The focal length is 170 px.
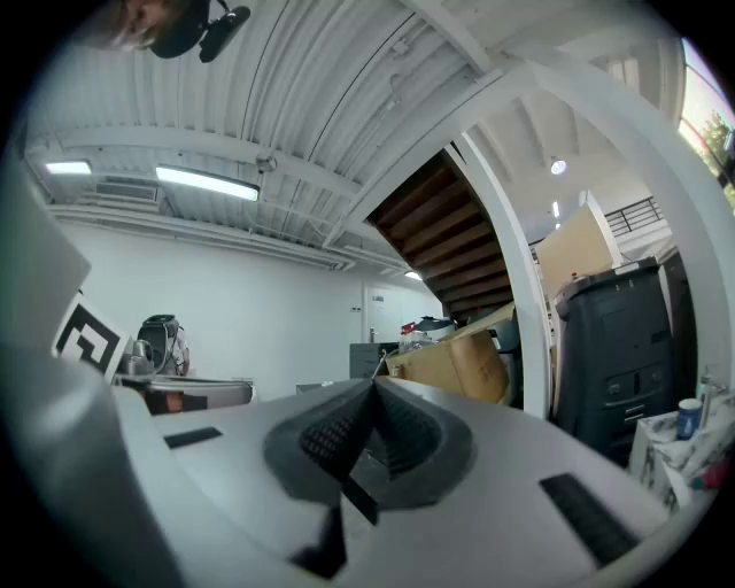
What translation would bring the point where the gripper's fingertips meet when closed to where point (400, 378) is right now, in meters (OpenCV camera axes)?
(0.171, 0.447, 0.827)

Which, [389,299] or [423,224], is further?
[389,299]

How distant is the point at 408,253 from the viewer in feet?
8.248

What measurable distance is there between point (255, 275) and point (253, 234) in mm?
716

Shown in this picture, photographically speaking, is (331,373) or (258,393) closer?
(258,393)

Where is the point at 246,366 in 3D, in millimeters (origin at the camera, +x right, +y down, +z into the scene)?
(-1894, 1136, 2170)

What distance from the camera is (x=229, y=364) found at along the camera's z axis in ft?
6.680

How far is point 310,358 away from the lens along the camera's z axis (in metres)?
2.779

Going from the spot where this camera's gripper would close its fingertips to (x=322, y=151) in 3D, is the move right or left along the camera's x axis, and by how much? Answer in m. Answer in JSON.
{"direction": "left", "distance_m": 0.510}

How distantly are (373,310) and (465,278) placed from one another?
2050 mm

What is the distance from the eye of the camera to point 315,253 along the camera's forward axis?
2.750 metres

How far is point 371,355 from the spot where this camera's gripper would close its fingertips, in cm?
142.9

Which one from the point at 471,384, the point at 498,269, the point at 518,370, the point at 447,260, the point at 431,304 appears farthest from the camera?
the point at 431,304

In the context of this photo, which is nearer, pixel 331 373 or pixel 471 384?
pixel 471 384

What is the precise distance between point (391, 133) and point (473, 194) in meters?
1.026

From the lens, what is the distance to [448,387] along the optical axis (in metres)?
0.700

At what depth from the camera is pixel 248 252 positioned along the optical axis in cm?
259.2

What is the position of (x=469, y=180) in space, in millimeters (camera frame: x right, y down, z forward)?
(1027, -1172, 1509)

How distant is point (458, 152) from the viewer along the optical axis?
156.9cm

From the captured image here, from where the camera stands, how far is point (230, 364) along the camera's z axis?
2.043 meters

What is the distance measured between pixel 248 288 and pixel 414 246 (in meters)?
2.656

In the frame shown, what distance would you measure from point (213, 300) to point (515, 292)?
3.439 meters

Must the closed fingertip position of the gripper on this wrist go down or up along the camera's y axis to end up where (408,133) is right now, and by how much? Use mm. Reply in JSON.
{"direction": "up", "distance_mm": 1550}

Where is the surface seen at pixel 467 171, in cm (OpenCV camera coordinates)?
(109.3, -136.8, 159.4)

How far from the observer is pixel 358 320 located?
11.557 ft

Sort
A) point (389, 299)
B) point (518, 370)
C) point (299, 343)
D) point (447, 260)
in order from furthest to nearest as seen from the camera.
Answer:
point (389, 299), point (299, 343), point (447, 260), point (518, 370)

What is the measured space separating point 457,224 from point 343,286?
2.405 m
